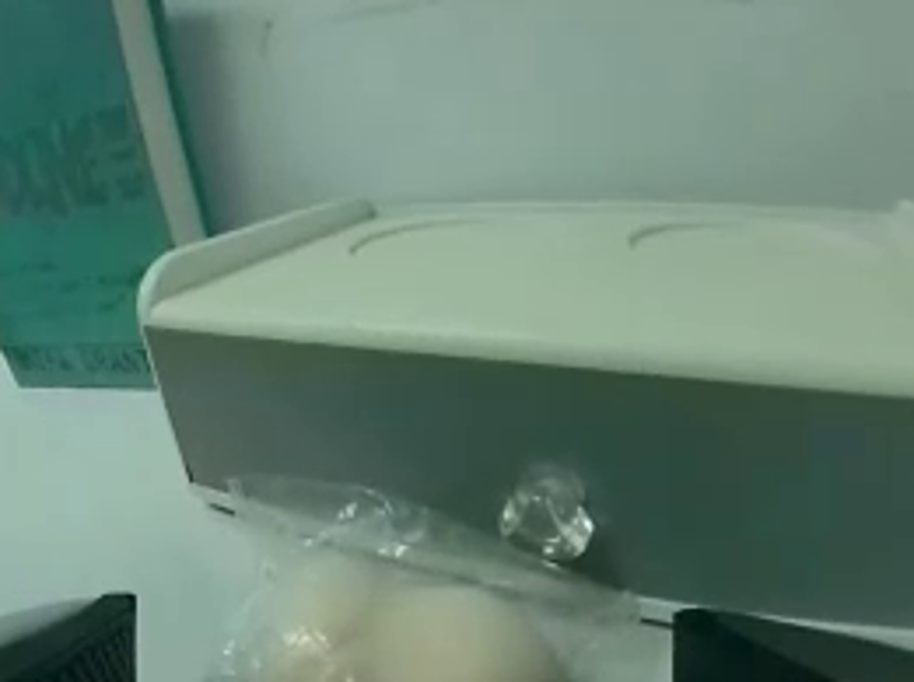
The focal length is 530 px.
> I'm about to grab the crystal knob. How wide is it, in millimeters? Answer in JSON.
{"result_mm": 19}
> So how far away from us is the cream-topped grey box in this picture, in millimeters? Answer in JSON.
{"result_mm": 91}
